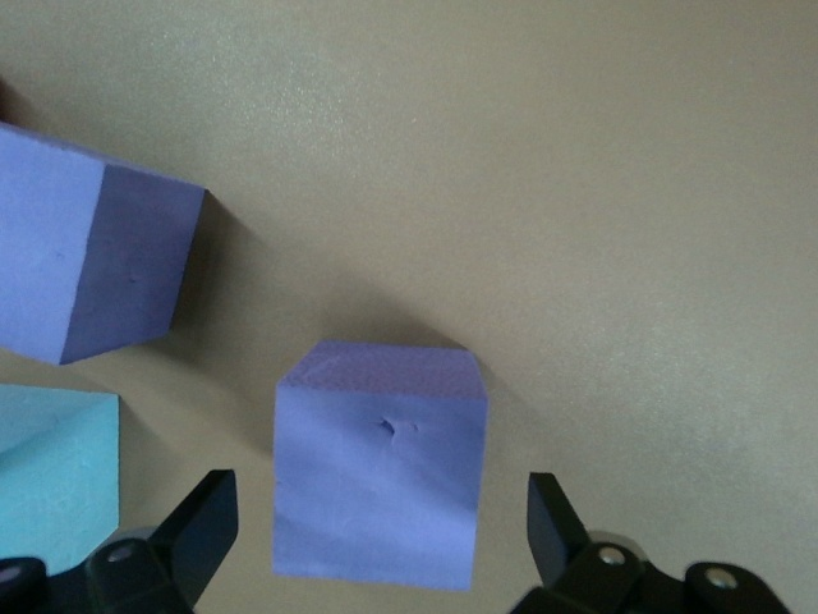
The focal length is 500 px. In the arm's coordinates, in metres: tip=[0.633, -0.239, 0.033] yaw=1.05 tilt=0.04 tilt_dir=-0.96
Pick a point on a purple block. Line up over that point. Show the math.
Purple block: at (380, 467)
Where the gripper would land: (381, 499)
Gap right in the picture: about 0.001 m
Gap up in the picture: about 0.022 m
Picture right, in the arm's axes = (cos(yaw), sin(yaw)) = (cos(1.05), sin(1.05)) = (0.498, 0.867)
Picture up, in the arm's axes = (-sin(yaw), cos(yaw)) = (-0.867, 0.498)
Move = gap right * picture right + gap up * picture up = 0.001 * (0.498, 0.867) + 0.022 * (-0.867, 0.498) = (-0.019, 0.012) m
Target = tip + move = (0.633, -0.239) + (-0.019, 0.012) = (0.614, -0.227) m
Length of the move = sqrt((-0.019)^2 + 0.012^2) = 0.022 m
Lined up before the move (within 0.02 m)? 0.022 >= 0.02, so no
